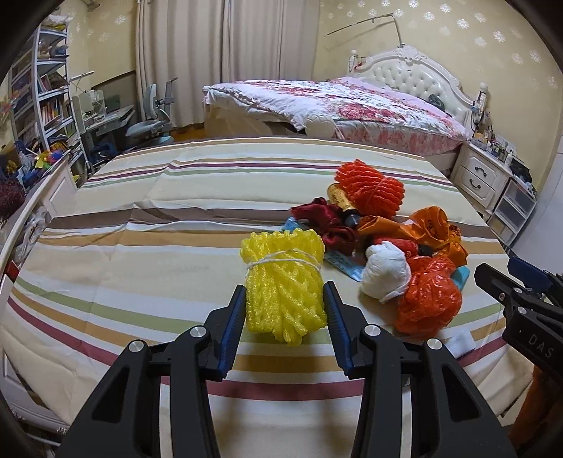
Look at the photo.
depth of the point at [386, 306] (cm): 15.9
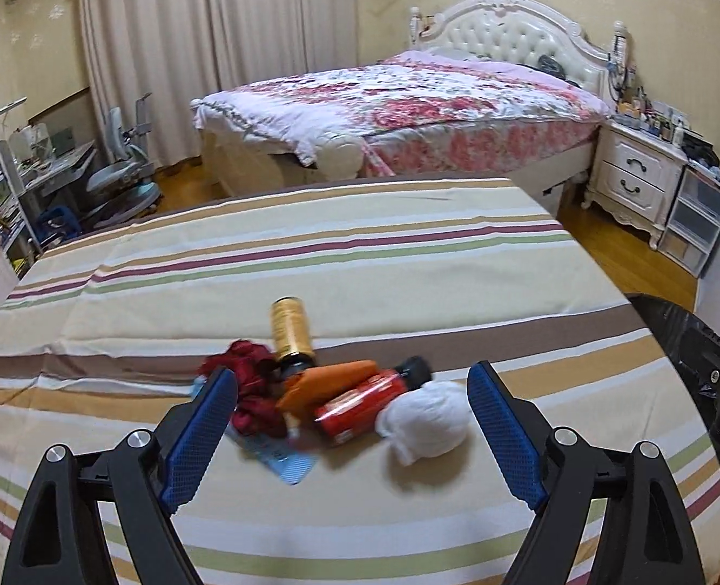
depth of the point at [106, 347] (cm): 22.3
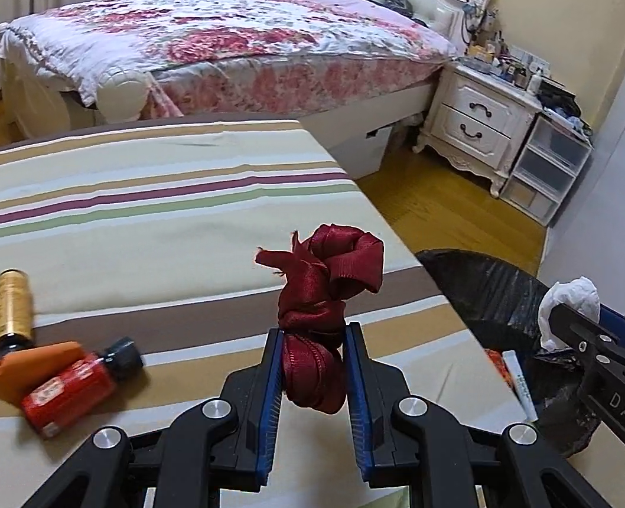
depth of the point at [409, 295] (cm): 24.4
